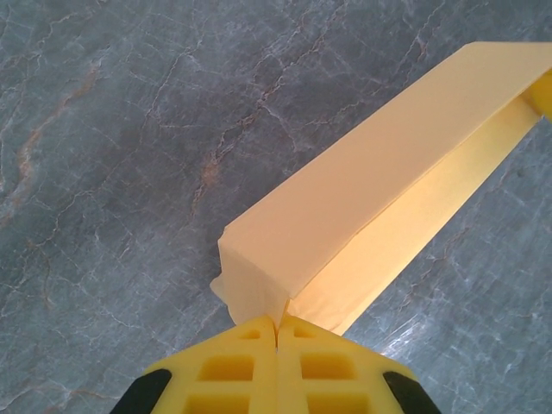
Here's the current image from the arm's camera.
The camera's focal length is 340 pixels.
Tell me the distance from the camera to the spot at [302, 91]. ~24.6 centimeters
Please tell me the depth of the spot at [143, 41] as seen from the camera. ~23.3 centimeters
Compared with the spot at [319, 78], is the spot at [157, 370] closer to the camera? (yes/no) Yes
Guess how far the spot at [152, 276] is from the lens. ~21.2 centimeters
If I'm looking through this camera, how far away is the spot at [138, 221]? ~21.6 centimeters
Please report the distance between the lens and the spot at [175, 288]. ~21.4 centimeters
